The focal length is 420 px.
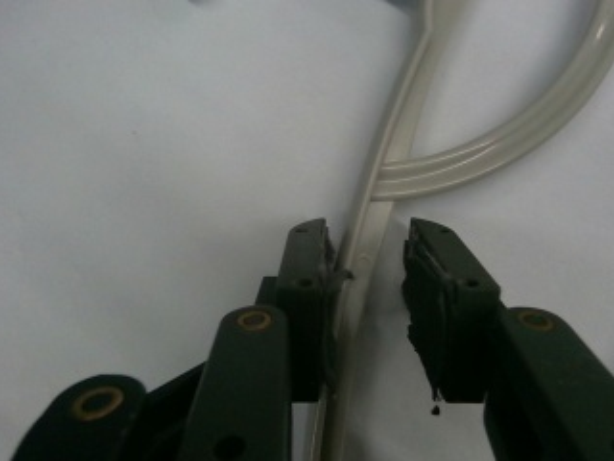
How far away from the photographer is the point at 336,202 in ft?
0.368

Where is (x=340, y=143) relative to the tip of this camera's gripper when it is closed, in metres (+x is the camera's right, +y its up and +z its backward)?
(-0.007, 0.030, -0.002)

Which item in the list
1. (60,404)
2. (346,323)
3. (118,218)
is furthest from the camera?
(118,218)

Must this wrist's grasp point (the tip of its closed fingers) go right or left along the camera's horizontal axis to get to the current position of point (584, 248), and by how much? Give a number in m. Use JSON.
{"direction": "right", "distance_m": 0.057}

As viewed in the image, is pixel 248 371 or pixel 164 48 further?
pixel 164 48

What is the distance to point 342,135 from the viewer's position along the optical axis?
114mm

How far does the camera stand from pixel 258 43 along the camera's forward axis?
0.387 feet

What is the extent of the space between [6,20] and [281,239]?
0.103 meters

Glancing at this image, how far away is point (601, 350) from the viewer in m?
0.102

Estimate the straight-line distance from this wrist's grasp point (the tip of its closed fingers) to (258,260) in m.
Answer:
0.029

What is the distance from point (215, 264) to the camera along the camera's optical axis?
0.376ft

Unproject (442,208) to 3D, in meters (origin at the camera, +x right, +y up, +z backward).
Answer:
(0.036, 0.006, -0.109)

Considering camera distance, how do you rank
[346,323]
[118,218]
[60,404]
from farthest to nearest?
[118,218]
[346,323]
[60,404]

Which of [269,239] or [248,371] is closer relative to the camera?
[248,371]

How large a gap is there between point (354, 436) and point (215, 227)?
0.217 ft

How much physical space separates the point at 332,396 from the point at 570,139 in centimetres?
9.1

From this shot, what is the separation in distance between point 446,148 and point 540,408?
0.074 meters

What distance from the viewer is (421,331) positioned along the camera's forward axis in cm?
8.1

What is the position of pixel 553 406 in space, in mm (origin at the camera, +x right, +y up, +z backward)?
(30, -21, -49)

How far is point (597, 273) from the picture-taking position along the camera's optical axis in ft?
0.339

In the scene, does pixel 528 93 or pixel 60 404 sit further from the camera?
pixel 528 93

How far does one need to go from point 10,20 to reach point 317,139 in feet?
0.317

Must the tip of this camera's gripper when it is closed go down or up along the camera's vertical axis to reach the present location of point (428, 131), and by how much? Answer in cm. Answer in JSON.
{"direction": "up", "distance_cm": 3.3}

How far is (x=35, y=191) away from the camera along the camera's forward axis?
121mm

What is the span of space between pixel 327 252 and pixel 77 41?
0.323 feet

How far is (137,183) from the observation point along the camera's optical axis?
4.66 inches

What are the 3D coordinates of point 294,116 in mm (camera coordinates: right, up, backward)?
(-3, 31, -115)
